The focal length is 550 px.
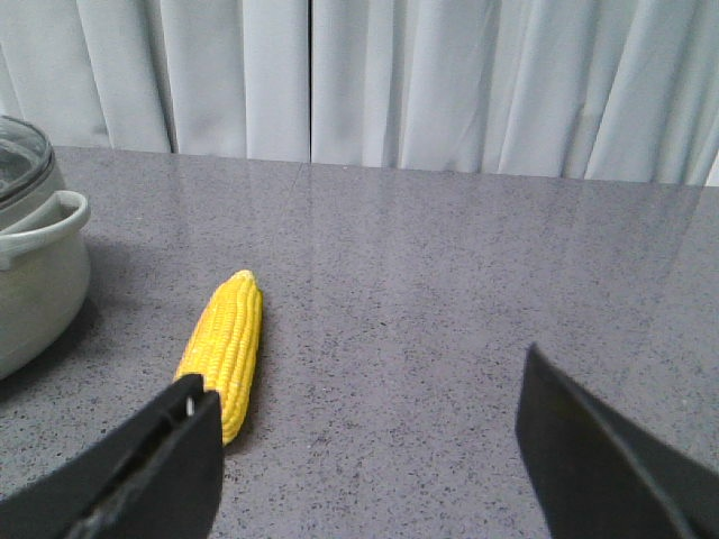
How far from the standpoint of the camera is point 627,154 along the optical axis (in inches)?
29.85

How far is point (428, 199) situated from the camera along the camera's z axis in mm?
706

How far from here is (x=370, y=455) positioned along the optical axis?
0.36 metres

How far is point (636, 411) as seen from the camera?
410 millimetres

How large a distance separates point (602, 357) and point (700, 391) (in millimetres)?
72

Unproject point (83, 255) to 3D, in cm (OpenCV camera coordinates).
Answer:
(-22.1, -0.1, 45.2)

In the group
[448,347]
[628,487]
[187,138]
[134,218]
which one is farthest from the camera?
[187,138]

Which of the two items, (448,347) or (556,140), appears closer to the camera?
(448,347)

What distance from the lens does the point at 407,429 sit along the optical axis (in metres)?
0.38

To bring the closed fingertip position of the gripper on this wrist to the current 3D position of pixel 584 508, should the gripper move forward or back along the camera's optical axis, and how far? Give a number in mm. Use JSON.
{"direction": "back", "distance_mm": 30}

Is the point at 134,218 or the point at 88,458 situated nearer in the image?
the point at 88,458

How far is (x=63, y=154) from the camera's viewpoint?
766 mm

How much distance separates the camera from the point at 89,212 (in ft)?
1.25

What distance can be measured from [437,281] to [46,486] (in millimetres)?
486

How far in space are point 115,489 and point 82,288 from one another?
416mm

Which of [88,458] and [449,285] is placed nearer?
[88,458]

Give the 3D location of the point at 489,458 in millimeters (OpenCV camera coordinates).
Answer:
(88, 133, 366)

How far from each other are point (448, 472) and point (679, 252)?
425 mm

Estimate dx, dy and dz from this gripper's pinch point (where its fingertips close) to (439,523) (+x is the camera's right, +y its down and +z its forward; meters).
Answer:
(0.046, 0.124, 0.209)

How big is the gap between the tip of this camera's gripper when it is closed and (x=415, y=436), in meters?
0.28

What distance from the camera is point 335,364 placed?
435 millimetres

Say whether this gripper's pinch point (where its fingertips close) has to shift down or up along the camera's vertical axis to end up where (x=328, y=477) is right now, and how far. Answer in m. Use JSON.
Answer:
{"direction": "down", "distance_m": 0.107}

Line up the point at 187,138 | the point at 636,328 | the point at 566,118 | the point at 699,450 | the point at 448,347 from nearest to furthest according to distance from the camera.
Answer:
the point at 699,450 < the point at 448,347 < the point at 636,328 < the point at 566,118 < the point at 187,138

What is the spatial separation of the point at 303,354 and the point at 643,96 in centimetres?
56.1

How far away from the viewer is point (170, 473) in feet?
0.29

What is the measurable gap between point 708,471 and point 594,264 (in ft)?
1.81

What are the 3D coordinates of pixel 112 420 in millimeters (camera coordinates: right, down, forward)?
(-165, 111, 379)
